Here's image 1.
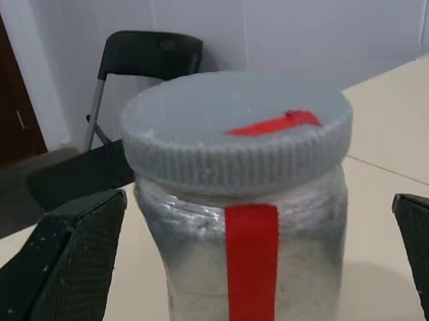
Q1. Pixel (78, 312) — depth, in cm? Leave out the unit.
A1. 6.9

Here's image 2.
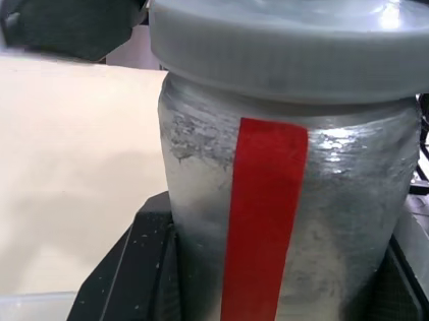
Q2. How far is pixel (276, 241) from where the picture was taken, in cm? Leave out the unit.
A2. 6.0

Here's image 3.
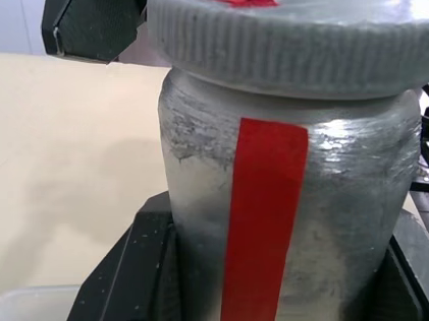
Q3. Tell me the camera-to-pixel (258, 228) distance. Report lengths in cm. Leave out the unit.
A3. 6.0

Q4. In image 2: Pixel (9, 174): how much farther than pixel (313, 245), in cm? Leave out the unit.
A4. 32.2

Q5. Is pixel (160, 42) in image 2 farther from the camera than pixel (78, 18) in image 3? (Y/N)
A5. N

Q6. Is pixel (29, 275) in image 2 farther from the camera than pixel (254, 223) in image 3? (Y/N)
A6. Y

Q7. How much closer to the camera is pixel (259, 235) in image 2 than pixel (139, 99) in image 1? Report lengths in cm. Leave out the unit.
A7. 4.3

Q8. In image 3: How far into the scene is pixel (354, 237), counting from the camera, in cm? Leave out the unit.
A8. 6.1

